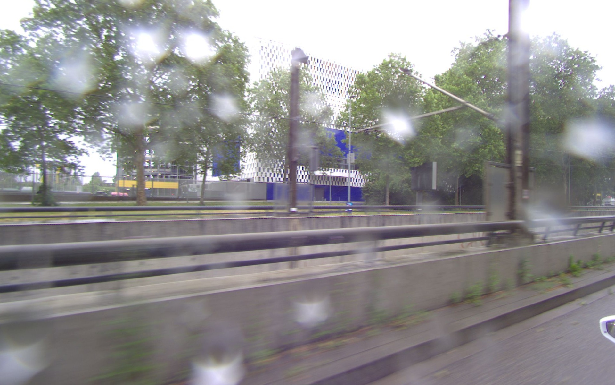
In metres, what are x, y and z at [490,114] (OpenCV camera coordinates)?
(3.22, -1.38, 5.63)

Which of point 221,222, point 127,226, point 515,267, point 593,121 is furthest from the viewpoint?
point 593,121

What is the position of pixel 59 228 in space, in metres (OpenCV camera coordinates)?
(-6.37, 0.82, 8.01)

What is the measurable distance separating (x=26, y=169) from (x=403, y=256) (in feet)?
119

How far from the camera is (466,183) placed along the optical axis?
6103 centimetres

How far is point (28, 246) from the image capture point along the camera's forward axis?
769cm

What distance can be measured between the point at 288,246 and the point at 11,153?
28600 mm

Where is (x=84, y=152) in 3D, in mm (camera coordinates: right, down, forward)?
(-24286, -4378, 34008)

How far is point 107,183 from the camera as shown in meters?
41.7

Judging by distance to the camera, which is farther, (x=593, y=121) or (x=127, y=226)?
(x=593, y=121)

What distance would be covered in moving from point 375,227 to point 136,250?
9.33 m

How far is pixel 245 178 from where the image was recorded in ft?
175

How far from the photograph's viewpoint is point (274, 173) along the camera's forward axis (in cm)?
5486

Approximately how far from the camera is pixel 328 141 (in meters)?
38.0

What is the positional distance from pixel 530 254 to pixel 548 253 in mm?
666

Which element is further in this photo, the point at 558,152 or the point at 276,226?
the point at 558,152

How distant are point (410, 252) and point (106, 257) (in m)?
12.4

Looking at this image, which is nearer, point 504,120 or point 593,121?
point 504,120

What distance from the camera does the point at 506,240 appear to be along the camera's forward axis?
5.21 metres

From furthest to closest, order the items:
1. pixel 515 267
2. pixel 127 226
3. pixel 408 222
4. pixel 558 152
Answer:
pixel 558 152
pixel 408 222
pixel 127 226
pixel 515 267

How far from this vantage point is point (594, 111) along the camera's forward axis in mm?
40520

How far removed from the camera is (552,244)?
5706 millimetres

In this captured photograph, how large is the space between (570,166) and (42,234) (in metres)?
74.4
